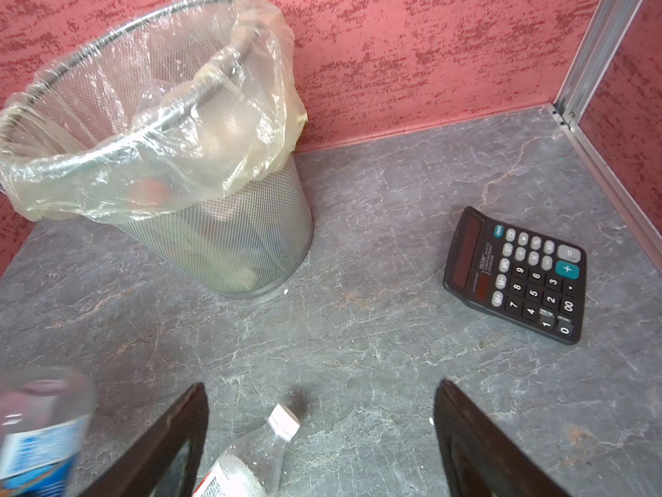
Would shoving the black calculator rightward bring it closer to the middle of the picture? -> no
Would it be a mistake to describe the bottle seen at x=244, y=474 as being to the left of the black calculator in this photo? -> no
